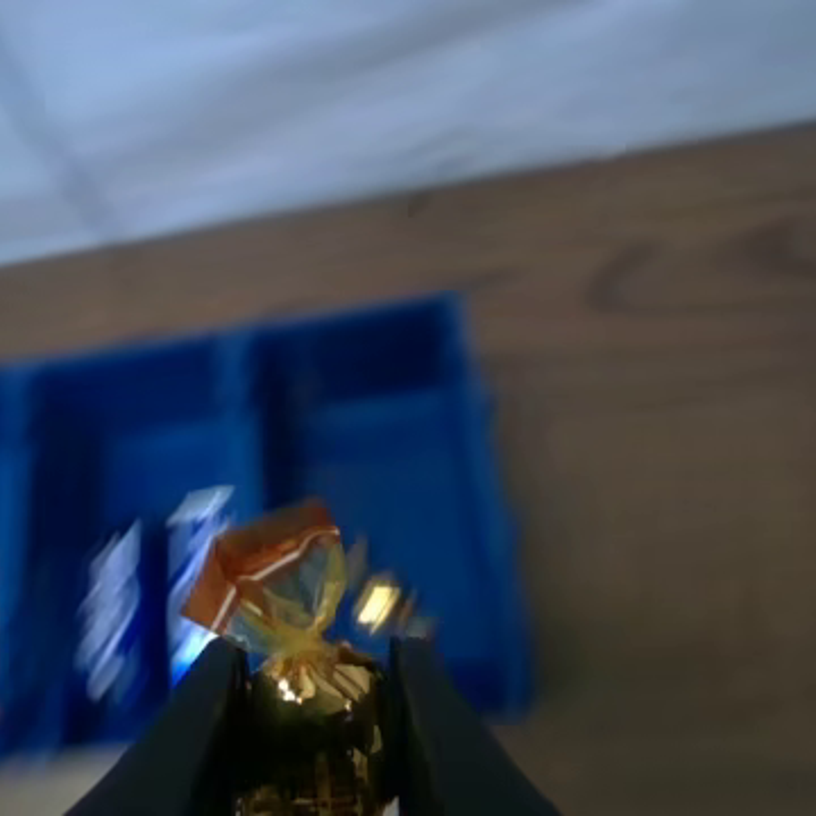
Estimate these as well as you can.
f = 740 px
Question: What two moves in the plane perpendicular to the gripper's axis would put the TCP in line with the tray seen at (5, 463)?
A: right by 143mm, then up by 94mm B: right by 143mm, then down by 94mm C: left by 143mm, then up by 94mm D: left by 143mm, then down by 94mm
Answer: D

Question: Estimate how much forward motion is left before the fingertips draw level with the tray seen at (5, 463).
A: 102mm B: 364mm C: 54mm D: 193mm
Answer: D

